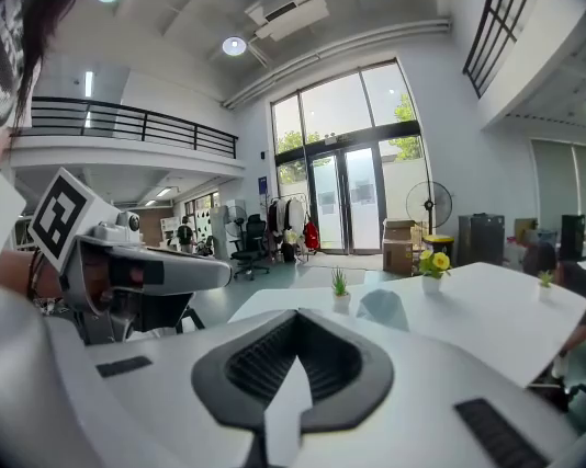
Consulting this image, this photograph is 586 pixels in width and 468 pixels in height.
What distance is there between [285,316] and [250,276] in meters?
3.000

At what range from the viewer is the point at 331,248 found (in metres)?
3.864

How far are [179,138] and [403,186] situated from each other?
4954 millimetres

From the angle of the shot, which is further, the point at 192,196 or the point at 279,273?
the point at 192,196

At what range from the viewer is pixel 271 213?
3.837 m

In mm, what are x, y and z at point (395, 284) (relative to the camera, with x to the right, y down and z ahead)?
(423, 213, 606)

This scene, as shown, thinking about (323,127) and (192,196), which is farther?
(192,196)

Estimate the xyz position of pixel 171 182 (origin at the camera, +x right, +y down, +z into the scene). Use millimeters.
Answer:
(-3416, -1414, 3918)

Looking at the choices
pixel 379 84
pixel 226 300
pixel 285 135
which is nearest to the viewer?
pixel 226 300

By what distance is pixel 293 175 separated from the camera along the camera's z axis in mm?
3989

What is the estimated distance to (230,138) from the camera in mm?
4165

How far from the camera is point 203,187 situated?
4839mm

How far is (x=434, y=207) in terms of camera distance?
227.8 centimetres

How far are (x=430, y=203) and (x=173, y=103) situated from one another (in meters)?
5.706

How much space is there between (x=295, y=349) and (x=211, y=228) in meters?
5.032

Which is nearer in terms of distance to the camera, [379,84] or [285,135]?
[379,84]

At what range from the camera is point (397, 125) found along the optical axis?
8.400ft

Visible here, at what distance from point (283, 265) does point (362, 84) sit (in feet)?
14.454

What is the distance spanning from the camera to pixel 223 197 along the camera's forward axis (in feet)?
15.901

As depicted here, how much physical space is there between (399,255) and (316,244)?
1.711 meters

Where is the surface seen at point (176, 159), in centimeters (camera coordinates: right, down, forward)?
(-252.1, -157.4, 292.3)

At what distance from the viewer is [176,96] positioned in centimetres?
269.6

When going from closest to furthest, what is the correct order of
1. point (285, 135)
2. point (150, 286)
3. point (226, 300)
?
point (150, 286)
point (226, 300)
point (285, 135)
